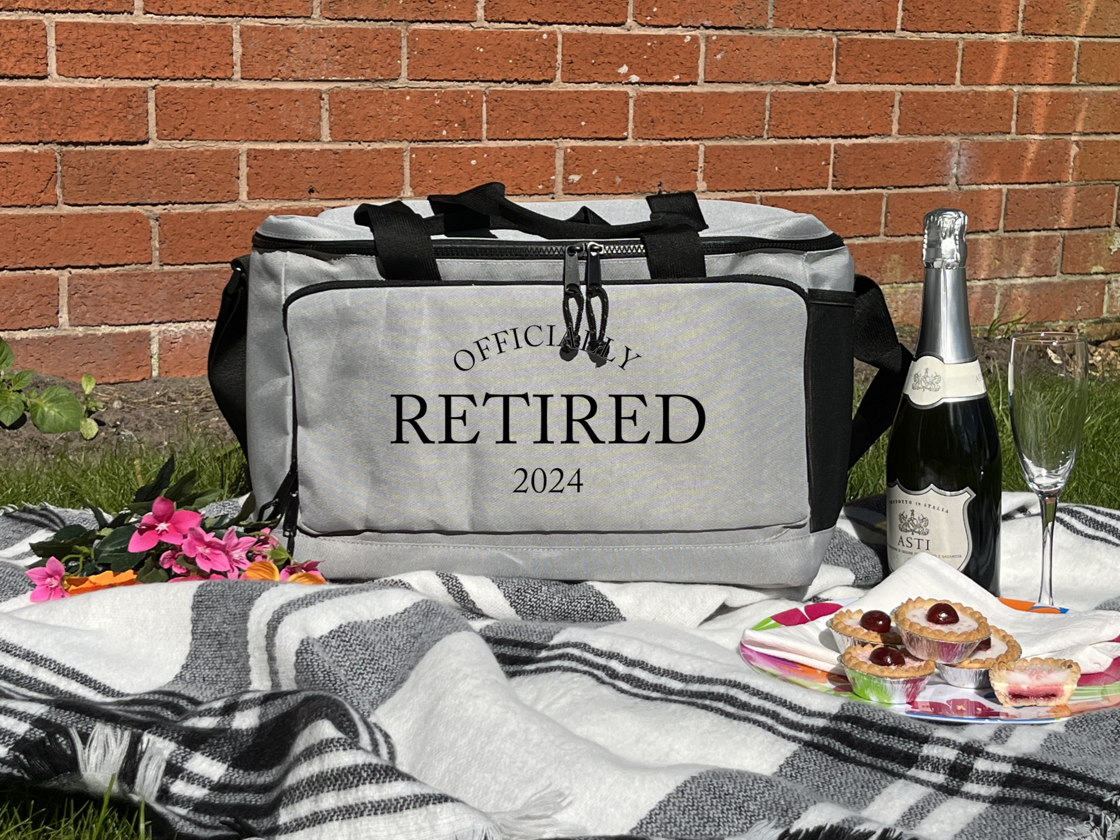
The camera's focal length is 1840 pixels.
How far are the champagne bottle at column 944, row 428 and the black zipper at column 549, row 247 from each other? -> About 0.37 meters.
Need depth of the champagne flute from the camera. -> About 1.48 meters.
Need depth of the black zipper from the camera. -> About 1.55 meters.
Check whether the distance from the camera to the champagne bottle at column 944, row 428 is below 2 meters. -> Yes.
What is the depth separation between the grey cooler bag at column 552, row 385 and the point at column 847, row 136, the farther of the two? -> About 0.83 meters.
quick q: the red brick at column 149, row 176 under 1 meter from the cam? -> No.
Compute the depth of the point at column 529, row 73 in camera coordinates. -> About 2.17 meters.
